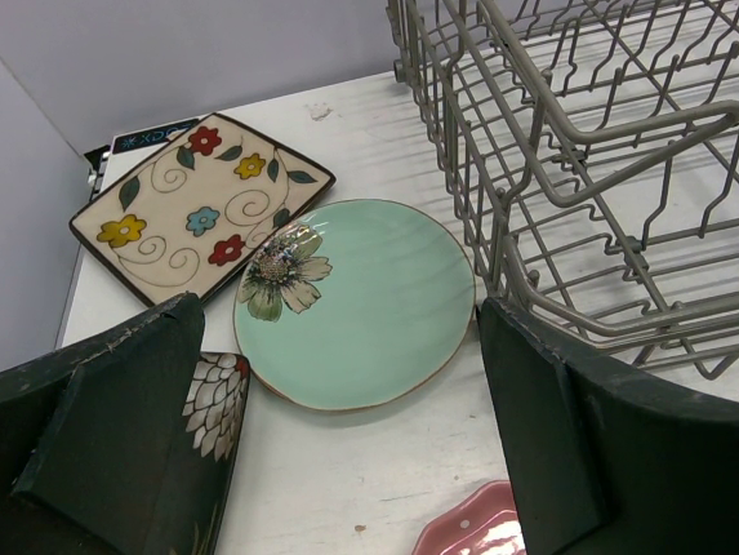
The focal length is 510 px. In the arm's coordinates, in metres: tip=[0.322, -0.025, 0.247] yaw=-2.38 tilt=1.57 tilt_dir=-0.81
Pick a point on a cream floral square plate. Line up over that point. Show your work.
Cream floral square plate: at (183, 220)
Where the gripper would land: (404, 503)
Error right in the image ≈ -0.212 m
Error up in the image ≈ 0.269 m
Image right, in the arm's axes = (cos(yaw), sin(yaw)) = (cos(-2.38), sin(-2.38)) = (-0.724, -0.690)
Image up, in the arm's axes = (-sin(yaw), cos(yaw)) = (0.690, -0.724)
Move = error right × image right + error up × image up = -0.212 × (-0.724, -0.690) + 0.269 × (0.690, -0.724) = (0.339, -0.048) m
Goal = tip + move = (0.322, -0.025) + (0.339, -0.048) = (0.661, -0.073) m
Length of the move = √(0.339² + (-0.048)²) = 0.342 m
Lined up already (within 0.02 m)? 0.342 ≥ 0.02, so no
